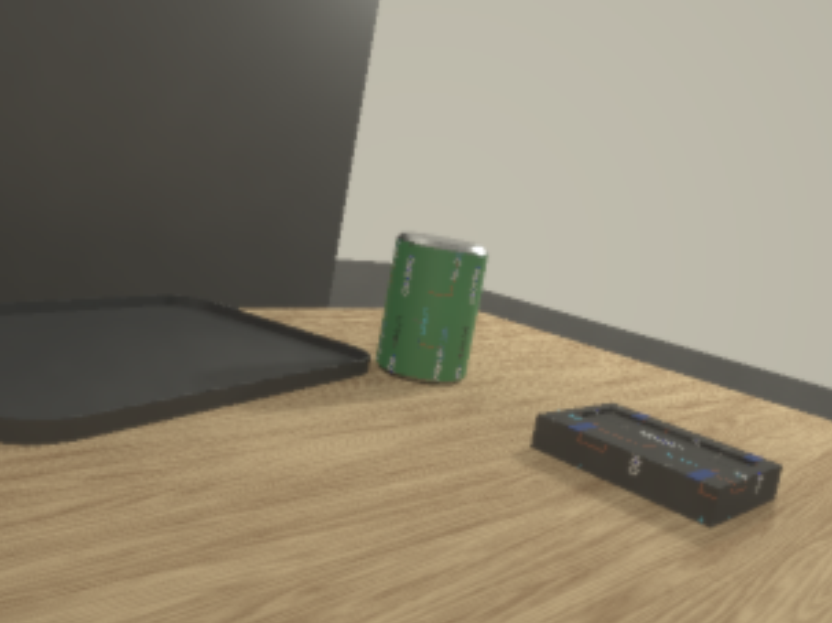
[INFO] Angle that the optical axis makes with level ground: 9°
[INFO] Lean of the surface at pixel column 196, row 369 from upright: 90°
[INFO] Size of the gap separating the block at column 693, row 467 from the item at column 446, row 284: 11.3 centimeters
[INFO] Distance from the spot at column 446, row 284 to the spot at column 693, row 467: 22.5 centimeters
